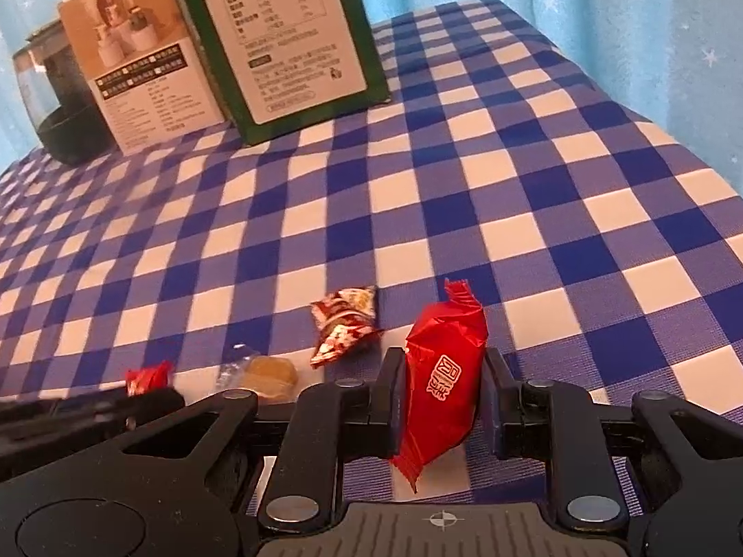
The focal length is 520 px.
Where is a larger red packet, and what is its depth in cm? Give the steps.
Location: (445, 343)
Edge pixels: (428, 462), (455, 281)
Size in pixels = sqrt((455 - 428)^2 + (462 - 281)^2) = 183 px
Physical size ≈ 5.2 cm
Depth = focal length * physical size / size in pixels = 520 * 5.2 / 183 = 14.8 cm
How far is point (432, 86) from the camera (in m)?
0.401
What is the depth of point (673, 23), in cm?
61.2
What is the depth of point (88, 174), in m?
0.460
